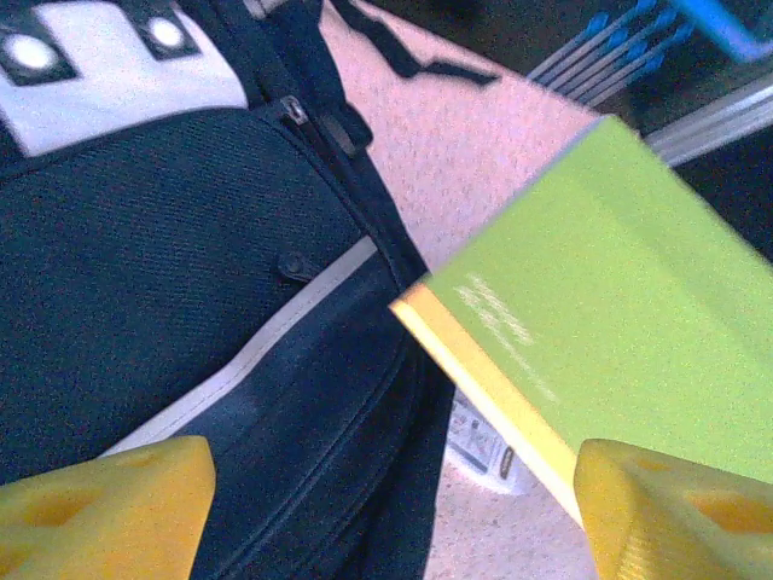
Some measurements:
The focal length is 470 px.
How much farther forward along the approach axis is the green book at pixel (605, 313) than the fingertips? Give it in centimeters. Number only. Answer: 8.1
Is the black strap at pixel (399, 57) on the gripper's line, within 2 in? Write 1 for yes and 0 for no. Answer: 0
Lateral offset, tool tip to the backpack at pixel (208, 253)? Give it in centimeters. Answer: left 7.9
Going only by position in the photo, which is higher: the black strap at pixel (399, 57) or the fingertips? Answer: the black strap at pixel (399, 57)
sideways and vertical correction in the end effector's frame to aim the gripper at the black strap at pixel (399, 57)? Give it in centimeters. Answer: right 0.2; up 6.8
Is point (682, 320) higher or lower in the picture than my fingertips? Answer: higher
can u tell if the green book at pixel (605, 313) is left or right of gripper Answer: right
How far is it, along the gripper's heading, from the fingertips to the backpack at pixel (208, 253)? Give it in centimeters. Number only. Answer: 11.5
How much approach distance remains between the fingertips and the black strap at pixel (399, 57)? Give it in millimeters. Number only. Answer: 367
